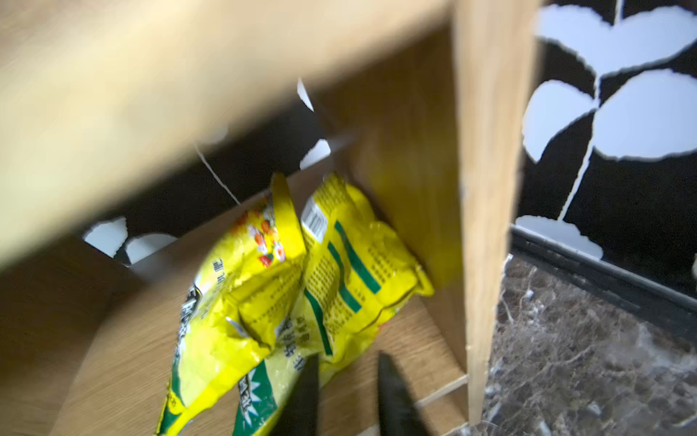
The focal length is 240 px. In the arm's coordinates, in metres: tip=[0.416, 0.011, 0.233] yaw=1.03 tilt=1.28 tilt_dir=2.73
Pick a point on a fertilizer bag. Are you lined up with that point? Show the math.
Fertilizer bag: at (302, 282)
Spot straight below the gripper: (383, 396)
Error right in the image ≈ -0.030 m
Error up in the image ≈ 0.044 m
Image right, in the arm's axes = (cos(yaw), sin(yaw)) = (cos(1.03), sin(1.03)) = (0.515, 0.857)
Image up, in the arm's axes = (-sin(yaw), cos(yaw)) = (-0.857, 0.515)
Move = error right × image right + error up × image up = -0.030 × (0.515, 0.857) + 0.044 × (-0.857, 0.515) = (-0.053, -0.003) m
Goal = tip + move = (0.416, 0.011) + (-0.053, -0.003) = (0.363, 0.008) m
Length of the move = √((-0.053)² + (-0.003)²) = 0.053 m
Lined up (within 0.02 m)? 0.053 ≥ 0.02, so no
